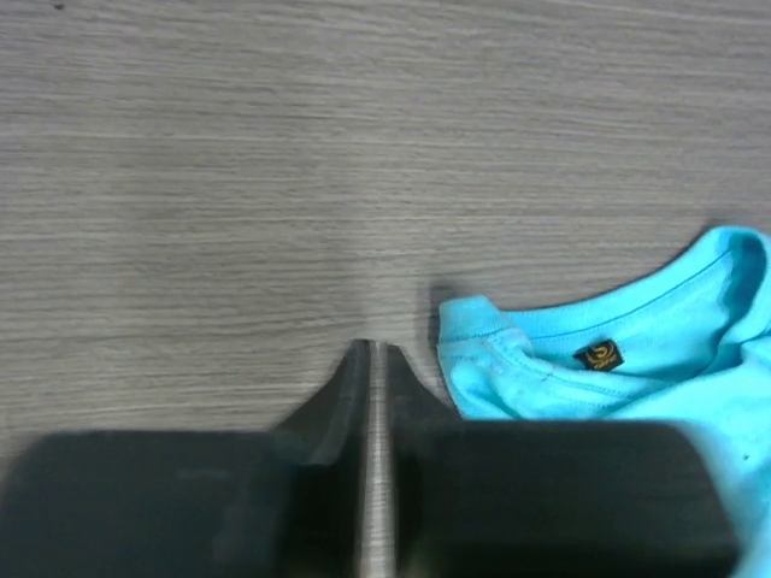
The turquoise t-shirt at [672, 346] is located 15.3 centimeters from the end effector's fingertips.
